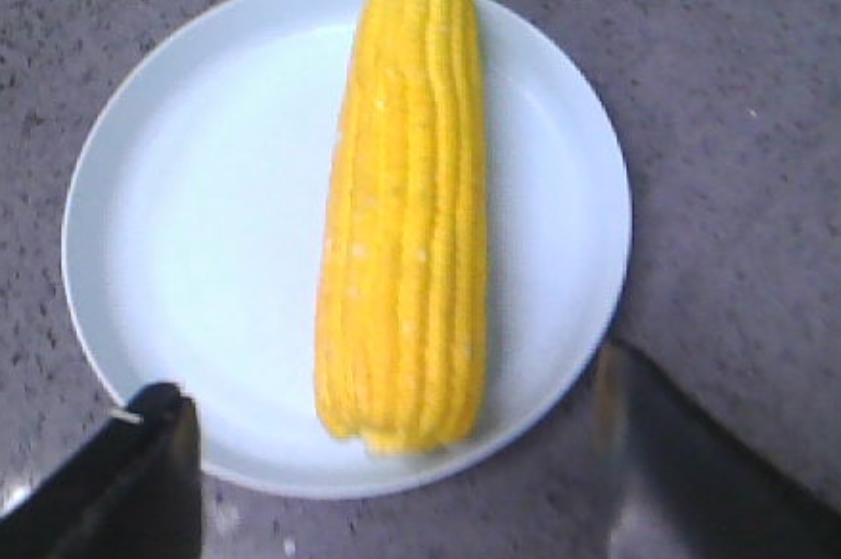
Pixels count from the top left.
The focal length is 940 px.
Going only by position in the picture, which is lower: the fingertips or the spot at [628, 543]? The spot at [628, 543].
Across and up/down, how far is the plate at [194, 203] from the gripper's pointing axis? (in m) 0.071 m to the left, 0.051 m down.
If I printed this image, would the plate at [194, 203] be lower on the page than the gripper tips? No.
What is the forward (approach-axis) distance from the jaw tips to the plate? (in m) ~0.209 m.
